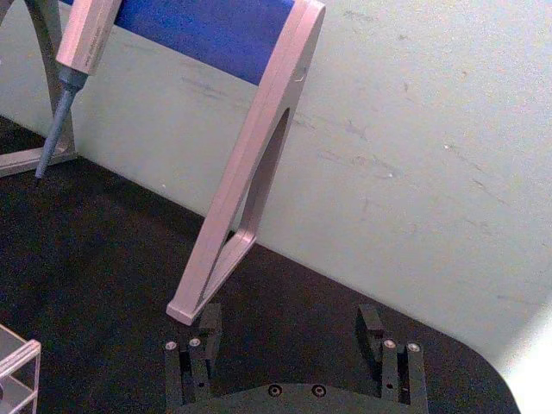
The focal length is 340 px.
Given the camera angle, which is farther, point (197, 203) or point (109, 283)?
point (197, 203)

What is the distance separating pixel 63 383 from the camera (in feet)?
0.73

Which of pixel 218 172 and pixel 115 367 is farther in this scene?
pixel 218 172

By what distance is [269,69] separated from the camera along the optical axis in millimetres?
253

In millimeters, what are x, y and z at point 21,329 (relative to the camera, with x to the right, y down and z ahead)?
(-183, 88, 244)

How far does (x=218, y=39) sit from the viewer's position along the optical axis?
0.863 feet

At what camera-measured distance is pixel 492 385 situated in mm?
372

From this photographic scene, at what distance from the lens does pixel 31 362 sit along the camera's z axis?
166 millimetres

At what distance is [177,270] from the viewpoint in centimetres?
35.2

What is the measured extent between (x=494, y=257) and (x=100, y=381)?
40.5 cm

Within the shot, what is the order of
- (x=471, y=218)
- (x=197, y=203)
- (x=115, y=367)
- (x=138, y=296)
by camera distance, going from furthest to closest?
(x=197, y=203) > (x=471, y=218) > (x=138, y=296) > (x=115, y=367)

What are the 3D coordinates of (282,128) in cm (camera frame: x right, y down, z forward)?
(0.8, -7.3, 31.1)

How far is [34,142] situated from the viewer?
0.47 meters

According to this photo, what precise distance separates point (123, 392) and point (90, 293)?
0.313 feet

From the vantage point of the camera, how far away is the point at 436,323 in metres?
0.43

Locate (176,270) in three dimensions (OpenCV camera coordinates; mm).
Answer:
(-101, 65, 351)

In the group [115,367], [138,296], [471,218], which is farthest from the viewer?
[471,218]

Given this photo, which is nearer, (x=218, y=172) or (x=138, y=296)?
(x=138, y=296)

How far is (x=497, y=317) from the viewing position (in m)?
0.41

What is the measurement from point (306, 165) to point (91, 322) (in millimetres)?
269

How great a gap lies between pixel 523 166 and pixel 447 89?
0.366 ft

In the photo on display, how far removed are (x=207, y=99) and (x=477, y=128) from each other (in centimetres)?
30.1

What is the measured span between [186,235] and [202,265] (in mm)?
132
